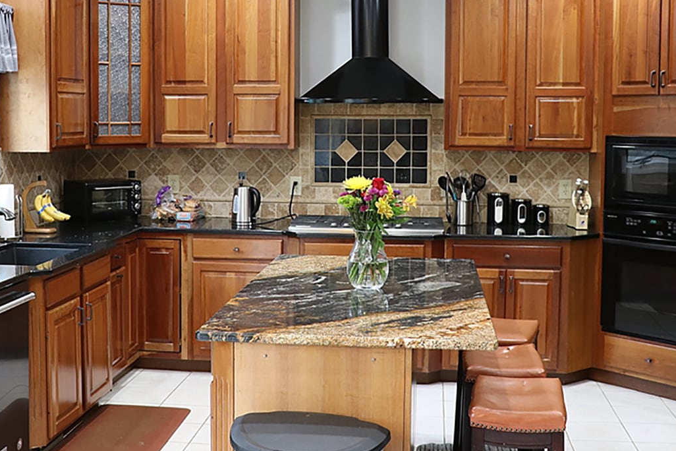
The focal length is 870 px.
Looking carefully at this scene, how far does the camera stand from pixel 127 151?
19.7 ft

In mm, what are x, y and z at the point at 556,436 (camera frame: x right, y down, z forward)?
(717, 693, 2938)

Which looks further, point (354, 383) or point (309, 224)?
point (309, 224)

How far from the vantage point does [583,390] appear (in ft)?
17.4

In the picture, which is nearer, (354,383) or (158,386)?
(354,383)

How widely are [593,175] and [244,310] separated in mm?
3263

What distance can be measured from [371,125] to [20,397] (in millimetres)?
3002

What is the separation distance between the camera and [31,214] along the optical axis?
5016mm

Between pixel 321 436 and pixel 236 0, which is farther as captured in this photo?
pixel 236 0

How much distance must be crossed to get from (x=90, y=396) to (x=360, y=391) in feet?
7.14

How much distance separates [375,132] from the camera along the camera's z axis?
5.89m

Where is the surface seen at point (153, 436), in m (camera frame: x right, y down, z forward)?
(-0.92, 1.06, 4.38)

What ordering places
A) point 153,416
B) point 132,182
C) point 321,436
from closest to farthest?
point 321,436
point 153,416
point 132,182

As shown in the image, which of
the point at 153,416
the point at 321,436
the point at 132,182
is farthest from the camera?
the point at 132,182

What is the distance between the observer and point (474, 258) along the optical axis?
5.23 m

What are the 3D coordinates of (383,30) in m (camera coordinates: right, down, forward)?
(0.30, -1.26, 5.58)

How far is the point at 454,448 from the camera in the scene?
13.0ft

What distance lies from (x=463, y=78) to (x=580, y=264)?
4.36 feet

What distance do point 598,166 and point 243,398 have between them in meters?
3.29

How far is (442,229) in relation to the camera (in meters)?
5.26

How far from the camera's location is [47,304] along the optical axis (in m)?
3.99

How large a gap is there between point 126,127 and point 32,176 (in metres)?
0.65

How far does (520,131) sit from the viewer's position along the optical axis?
543 cm
